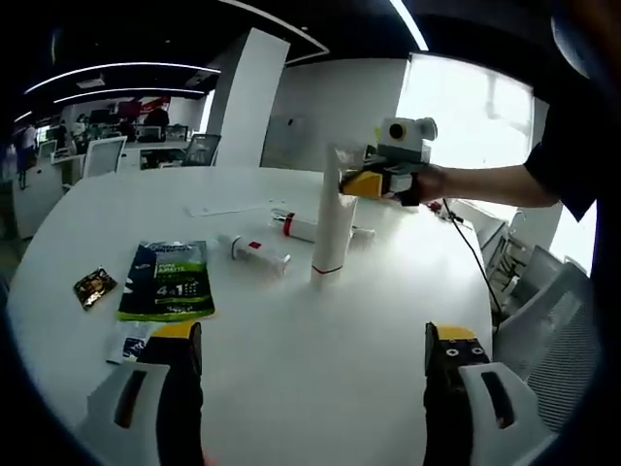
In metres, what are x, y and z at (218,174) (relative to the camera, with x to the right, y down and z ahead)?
(-0.393, -0.239, 0.751)

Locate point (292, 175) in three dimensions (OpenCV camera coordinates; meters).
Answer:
(-0.118, -0.306, 1.060)

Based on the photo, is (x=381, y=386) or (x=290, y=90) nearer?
(x=381, y=386)

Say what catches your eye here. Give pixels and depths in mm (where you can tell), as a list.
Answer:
- red label [254, 246]: 280 mm
- red band [288, 224]
- desk [290, 329]: 196 mm

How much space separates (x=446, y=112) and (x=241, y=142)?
8.951 feet

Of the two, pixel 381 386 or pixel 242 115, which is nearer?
pixel 381 386

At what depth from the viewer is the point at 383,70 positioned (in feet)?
6.78

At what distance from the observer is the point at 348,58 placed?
91.67 inches

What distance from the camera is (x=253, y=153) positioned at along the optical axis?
2.79 metres

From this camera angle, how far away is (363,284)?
11.80 inches

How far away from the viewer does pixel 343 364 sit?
6.59 inches

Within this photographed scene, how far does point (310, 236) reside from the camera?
1.264 ft

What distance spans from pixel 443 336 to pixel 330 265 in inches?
6.91

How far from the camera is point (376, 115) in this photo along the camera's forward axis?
230.8 centimetres

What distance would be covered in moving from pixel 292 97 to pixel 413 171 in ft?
12.34

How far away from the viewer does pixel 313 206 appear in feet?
2.03

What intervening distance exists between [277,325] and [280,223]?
23.8cm

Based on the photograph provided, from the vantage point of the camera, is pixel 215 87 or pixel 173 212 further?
pixel 215 87
